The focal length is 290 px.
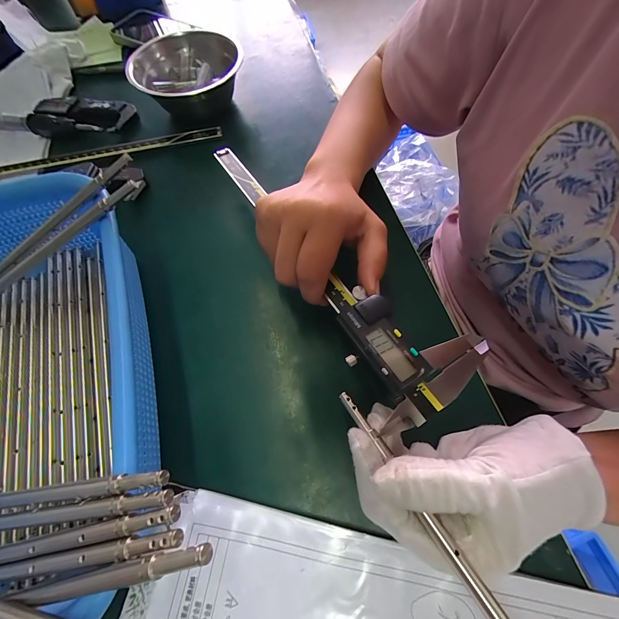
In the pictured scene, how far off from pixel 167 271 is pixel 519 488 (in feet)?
0.964

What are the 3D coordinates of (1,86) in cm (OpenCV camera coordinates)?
(-36.0, -26.0, 33.4)

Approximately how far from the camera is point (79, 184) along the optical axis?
0.719 ft

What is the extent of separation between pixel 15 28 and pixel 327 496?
635 mm

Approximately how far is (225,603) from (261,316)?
185mm

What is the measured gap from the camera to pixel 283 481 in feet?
0.647

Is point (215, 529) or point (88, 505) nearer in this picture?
point (88, 505)

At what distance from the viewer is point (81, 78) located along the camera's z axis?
1.230ft

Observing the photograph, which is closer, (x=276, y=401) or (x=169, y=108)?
(x=276, y=401)

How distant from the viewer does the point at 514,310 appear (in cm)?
23.7

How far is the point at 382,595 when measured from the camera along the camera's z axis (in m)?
0.165

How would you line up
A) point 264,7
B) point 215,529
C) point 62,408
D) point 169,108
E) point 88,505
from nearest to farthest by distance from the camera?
1. point 88,505
2. point 215,529
3. point 62,408
4. point 169,108
5. point 264,7

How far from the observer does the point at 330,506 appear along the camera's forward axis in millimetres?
189

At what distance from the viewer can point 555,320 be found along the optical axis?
0.196 meters

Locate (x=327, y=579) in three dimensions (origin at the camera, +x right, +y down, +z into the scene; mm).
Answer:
(11, 161, 170)

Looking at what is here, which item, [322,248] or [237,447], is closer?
[322,248]

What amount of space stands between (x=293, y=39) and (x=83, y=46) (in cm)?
27.9

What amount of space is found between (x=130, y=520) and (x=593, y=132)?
29.0 centimetres

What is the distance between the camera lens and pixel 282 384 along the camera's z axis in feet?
0.734

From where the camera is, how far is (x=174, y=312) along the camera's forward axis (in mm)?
251

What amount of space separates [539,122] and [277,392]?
24.4 cm

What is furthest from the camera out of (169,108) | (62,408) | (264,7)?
(264,7)

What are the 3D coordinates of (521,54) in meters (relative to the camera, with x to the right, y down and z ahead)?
(0.122, -0.147, 0.165)
